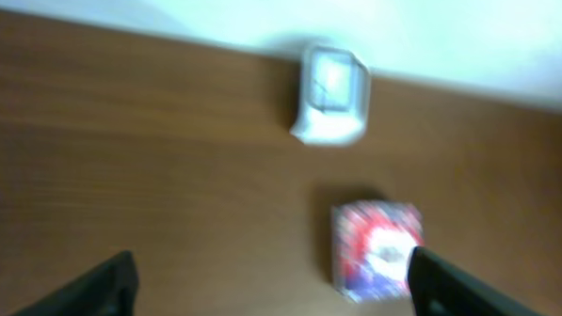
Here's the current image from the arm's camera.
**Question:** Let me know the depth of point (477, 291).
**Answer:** 6.9cm.

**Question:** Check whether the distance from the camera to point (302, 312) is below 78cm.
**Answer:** Yes.

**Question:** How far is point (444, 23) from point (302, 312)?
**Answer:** 44.9cm.

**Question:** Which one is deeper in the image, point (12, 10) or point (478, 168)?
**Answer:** Point (478, 168).

